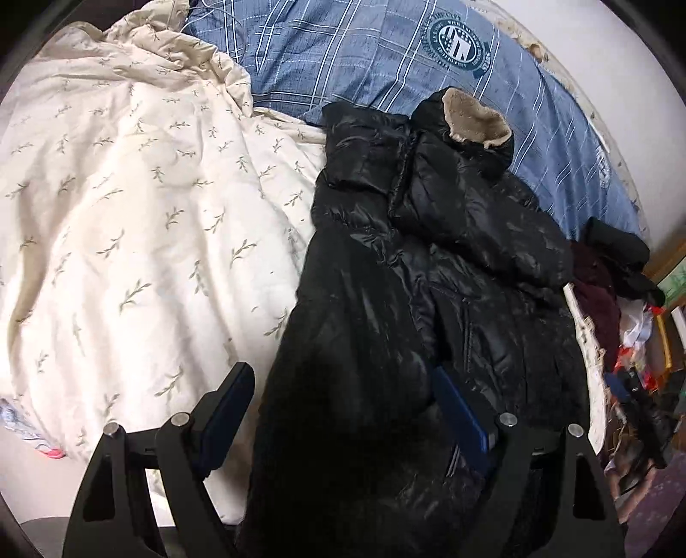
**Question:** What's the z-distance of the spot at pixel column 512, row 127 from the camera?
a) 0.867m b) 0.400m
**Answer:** b

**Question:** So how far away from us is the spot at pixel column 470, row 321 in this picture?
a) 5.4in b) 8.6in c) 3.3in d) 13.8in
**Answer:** b

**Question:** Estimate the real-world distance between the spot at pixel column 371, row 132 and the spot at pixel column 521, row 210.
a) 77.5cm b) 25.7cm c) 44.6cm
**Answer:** b

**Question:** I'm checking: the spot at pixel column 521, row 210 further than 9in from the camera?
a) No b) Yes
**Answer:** b

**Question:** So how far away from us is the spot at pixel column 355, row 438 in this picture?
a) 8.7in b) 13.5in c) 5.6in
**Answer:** c

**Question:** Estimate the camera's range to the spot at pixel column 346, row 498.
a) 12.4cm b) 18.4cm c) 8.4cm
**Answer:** a

